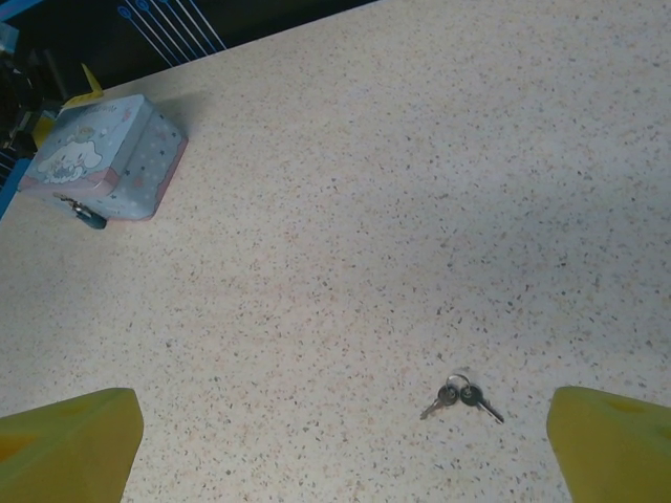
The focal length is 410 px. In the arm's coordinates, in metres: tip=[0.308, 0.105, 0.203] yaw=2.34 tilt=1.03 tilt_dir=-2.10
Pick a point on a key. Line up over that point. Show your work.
Key: pixel (472, 394)
Spot straight below the gripper: (471, 455)
Gap right in the image ≈ 0.006 m
Gap up in the image ≈ 0.035 m
Image right, in the arm's axes = (cos(yaw), sin(yaw)) = (cos(2.34), sin(2.34)) = (-0.696, 0.718)
Image up, in the arm's axes = (-sin(yaw), cos(yaw)) = (-0.718, -0.696)
Move = gap right * image right + gap up * image up = 0.006 * (-0.696, 0.718) + 0.035 * (-0.718, -0.696) = (-0.029, -0.020) m
New position = tip + move = (0.308, 0.105) + (-0.029, -0.020) = (0.279, 0.085) m
Distance to move = sqrt((-0.029)^2 + (-0.020)^2) = 0.035 m
Lined up before moving (within 0.02 m)? 0.035 >= 0.02, so no
